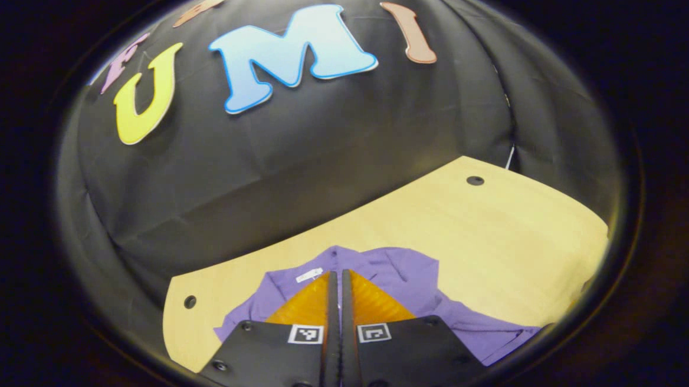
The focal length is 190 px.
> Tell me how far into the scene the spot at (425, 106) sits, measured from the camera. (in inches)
18.8
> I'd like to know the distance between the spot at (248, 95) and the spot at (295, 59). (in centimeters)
13.9
